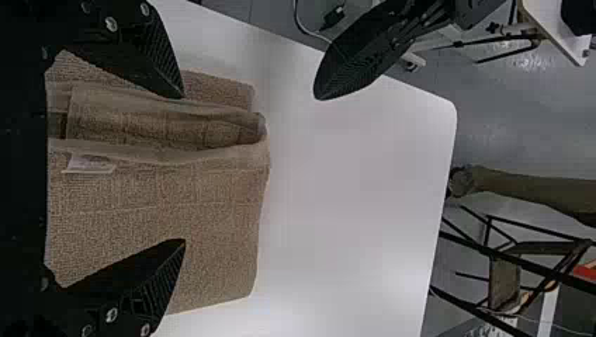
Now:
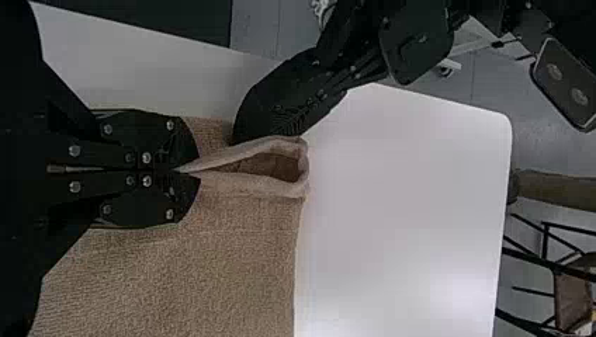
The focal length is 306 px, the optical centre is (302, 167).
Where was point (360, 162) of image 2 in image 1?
[318, 128]
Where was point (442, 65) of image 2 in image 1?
[408, 59]
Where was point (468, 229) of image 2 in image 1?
[413, 202]
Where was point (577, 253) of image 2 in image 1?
[511, 242]
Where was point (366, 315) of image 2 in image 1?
[315, 270]
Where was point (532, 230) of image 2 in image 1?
[477, 222]
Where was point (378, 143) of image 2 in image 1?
[336, 114]
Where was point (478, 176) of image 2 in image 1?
[425, 154]
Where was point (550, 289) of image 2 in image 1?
[486, 274]
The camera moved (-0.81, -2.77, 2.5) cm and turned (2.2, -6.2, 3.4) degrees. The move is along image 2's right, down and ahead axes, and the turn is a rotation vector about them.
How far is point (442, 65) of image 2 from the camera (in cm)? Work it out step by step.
Same point in image 1: (408, 59)
Lens distortion: small
With the camera's turn undone = (408, 59) rotated by (-2.2, 6.2, -3.4) degrees = (438, 60)
Shift in y = 60 - 65 = -5 px, too small to triangulate
Depth by eye ≈ 160.9 cm
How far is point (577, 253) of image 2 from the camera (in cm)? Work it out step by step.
Same point in image 1: (511, 242)
Lens distortion: small
With the camera's turn undone = (511, 242) rotated by (-2.2, 6.2, -3.4) degrees = (571, 247)
Shift in x = 571 - 577 = -6 px, too small to triangulate
Depth by eye ≈ 189.5 cm
